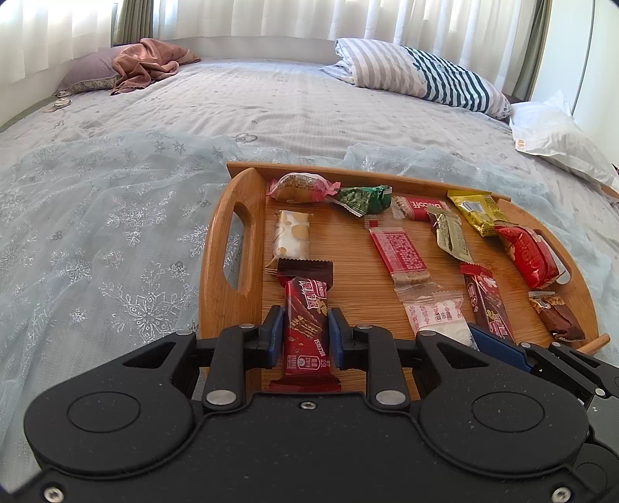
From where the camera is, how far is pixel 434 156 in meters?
0.37

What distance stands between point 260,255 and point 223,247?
0.136 ft

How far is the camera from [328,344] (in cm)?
14.1

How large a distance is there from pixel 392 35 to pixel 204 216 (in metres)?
1.56

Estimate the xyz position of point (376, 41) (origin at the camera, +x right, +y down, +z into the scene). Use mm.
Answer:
(308, -916, 1053)

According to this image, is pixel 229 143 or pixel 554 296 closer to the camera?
pixel 554 296

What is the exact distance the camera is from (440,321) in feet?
0.56

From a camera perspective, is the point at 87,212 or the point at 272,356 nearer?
the point at 272,356

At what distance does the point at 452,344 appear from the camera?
8.6cm

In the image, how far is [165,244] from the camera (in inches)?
8.39

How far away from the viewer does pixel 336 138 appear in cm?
42.7

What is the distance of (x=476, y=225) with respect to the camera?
0.28 meters

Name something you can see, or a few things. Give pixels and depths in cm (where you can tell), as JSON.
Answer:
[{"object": "cream bar", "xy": [291, 234], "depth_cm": 21.6}, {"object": "striped pillow", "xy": [418, 77], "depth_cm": 97.8}, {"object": "white packet", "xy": [441, 321], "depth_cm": 16.8}, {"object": "wooden tray", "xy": [228, 247]}, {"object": "dark red wafer bar", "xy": [306, 305], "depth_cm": 15.6}]

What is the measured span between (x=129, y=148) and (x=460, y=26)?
1795 mm

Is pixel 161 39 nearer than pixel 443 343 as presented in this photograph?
No

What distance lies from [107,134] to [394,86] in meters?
0.99

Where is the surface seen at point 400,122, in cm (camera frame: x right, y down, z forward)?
(22.5, -29.6, 63.8)

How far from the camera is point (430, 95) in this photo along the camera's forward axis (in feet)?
3.32
